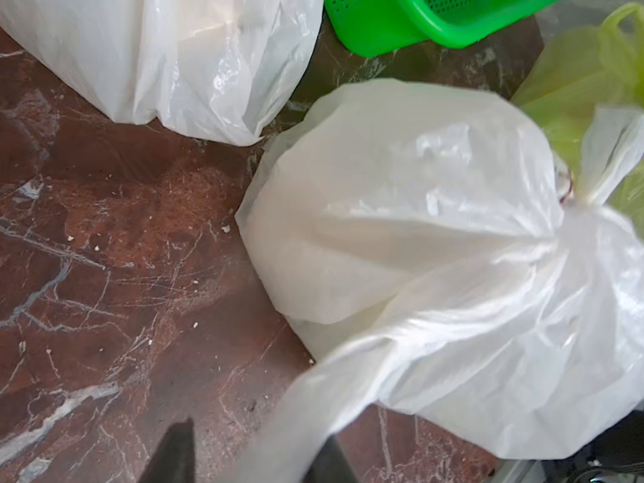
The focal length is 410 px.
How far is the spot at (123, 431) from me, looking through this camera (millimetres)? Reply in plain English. The spot at (123, 431) sits about 223 mm away.
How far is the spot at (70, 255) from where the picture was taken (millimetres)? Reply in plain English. Depth: 212 mm.
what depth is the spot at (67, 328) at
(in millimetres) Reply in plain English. Estimated at 208 mm.
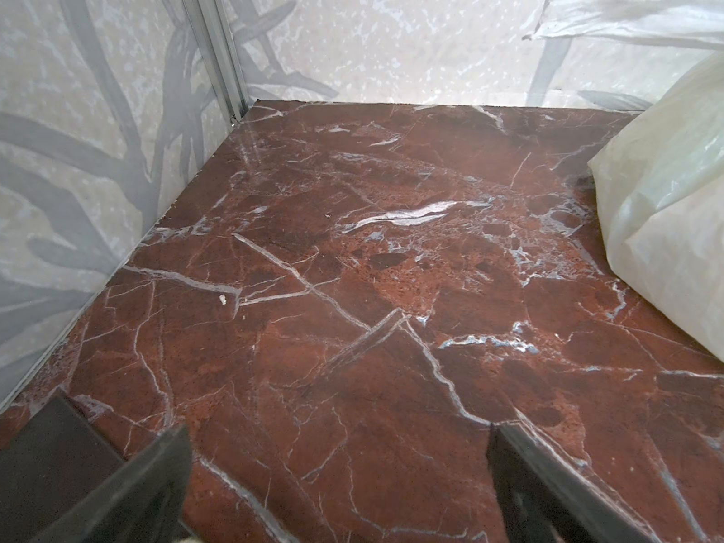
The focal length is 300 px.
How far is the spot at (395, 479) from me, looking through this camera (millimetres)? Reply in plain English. The spot at (395, 479) sits about 147 mm away.
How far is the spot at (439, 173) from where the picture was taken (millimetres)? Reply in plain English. Depth: 288 mm.
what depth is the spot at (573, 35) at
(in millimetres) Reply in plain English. Estimated at 331 mm.
